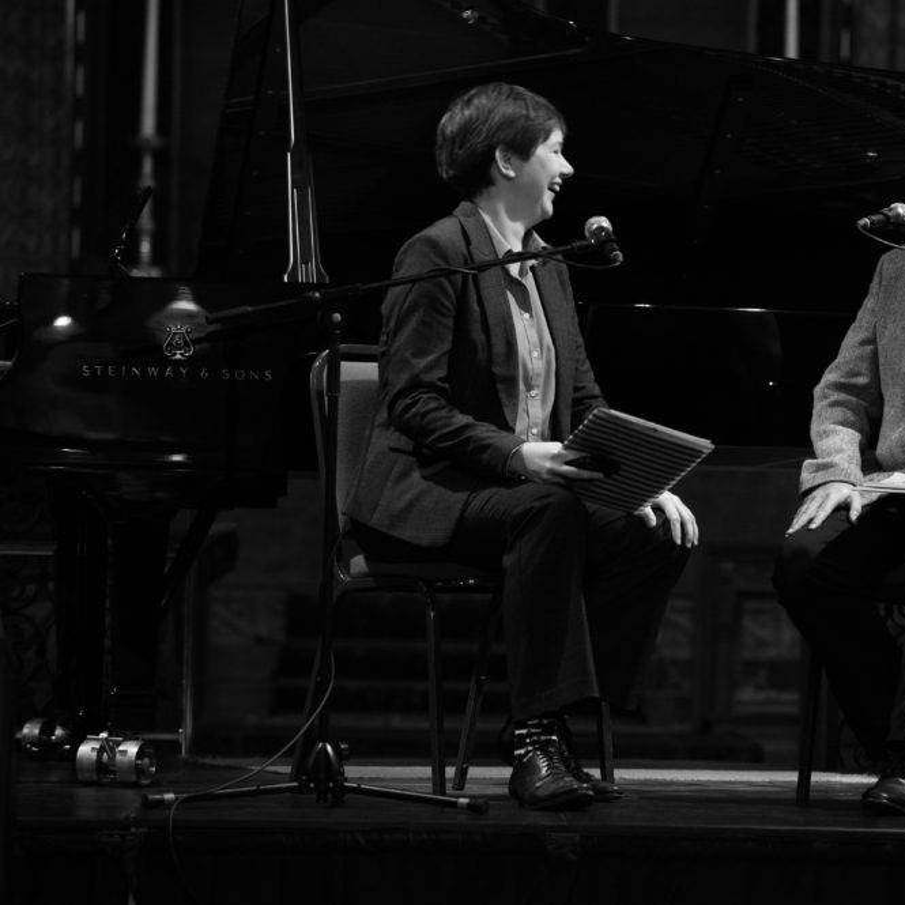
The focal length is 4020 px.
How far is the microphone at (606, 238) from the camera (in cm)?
581.6
